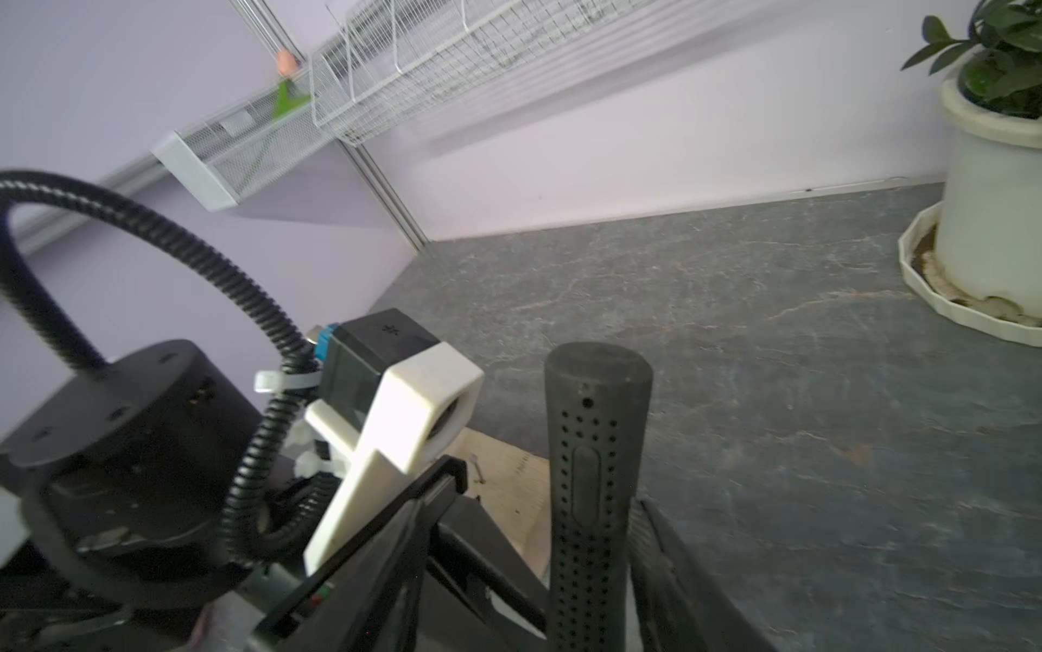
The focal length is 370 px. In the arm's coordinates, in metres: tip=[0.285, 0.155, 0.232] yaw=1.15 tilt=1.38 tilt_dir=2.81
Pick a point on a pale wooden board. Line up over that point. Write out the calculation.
Pale wooden board: at (506, 486)
Going straight down, the gripper lands: below the image
Gap right in the image: about -0.103 m
Gap up in the image: about 0.117 m
Image right, in the arm's axes = (cos(yaw), sin(yaw)) = (cos(1.15), sin(1.15)) = (0.408, 0.913)
Image up, in the arm's axes = (-sin(yaw), cos(yaw)) = (-0.913, 0.408)
Move = gap right * image right + gap up * image up = -0.103 * (0.408, 0.913) + 0.117 * (-0.913, 0.408) = (-0.149, -0.046) m
Goal = tip + move = (0.285, 0.155) + (-0.149, -0.046) = (0.136, 0.109) m
Length of the move = sqrt((-0.149)^2 + (-0.046)^2) = 0.156 m
Lined up already (within 0.02 m)? 0.156 >= 0.02, so no
